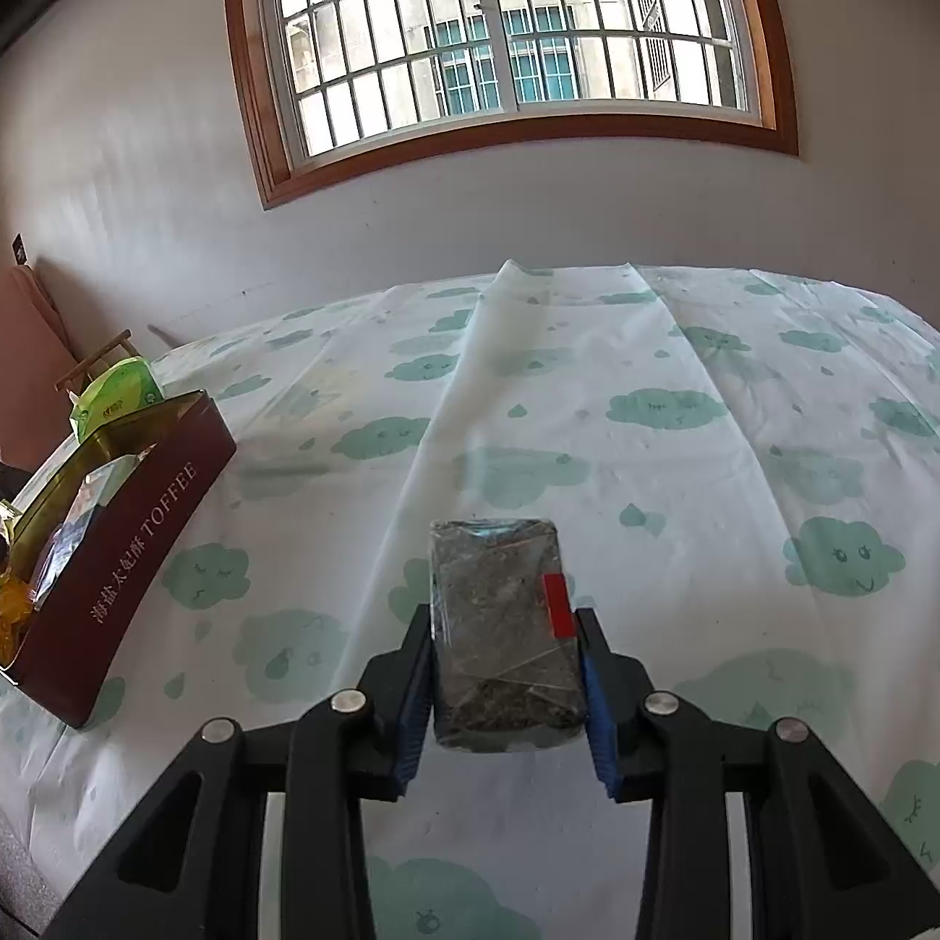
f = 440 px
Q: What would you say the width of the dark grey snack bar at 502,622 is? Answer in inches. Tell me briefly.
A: The dark grey snack bar at 502,622 measures 1.4 in across.
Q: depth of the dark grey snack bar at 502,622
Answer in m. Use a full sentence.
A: In camera coordinates, the dark grey snack bar at 502,622 has a depth of 0.105 m.
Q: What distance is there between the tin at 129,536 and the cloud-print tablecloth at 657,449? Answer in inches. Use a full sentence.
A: The segment joining the tin at 129,536 and the cloud-print tablecloth at 657,449 has a length of 11.5 in.
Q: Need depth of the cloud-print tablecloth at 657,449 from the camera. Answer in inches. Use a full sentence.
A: The camera is separated from the cloud-print tablecloth at 657,449 by 8.5 in.
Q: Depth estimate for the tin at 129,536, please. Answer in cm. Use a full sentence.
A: The distance between the lens and the tin at 129,536 is 18.1 cm.
